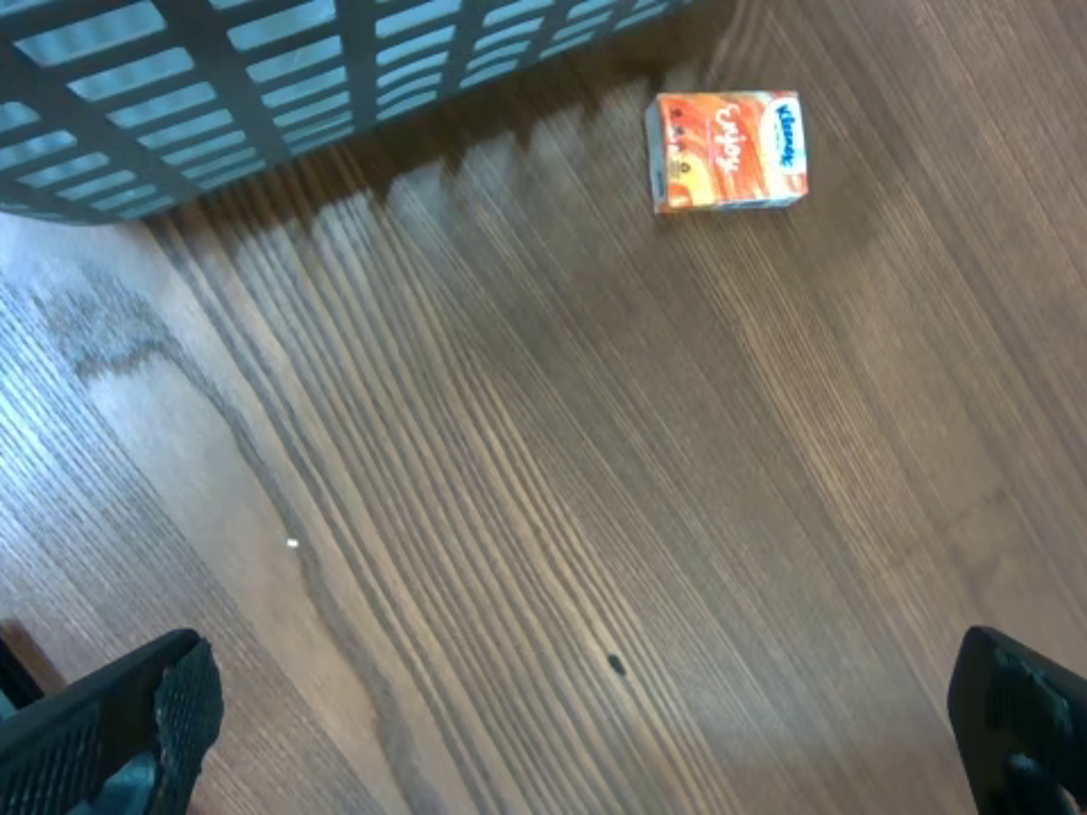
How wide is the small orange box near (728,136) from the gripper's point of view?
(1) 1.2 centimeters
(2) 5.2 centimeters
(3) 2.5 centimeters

(2)

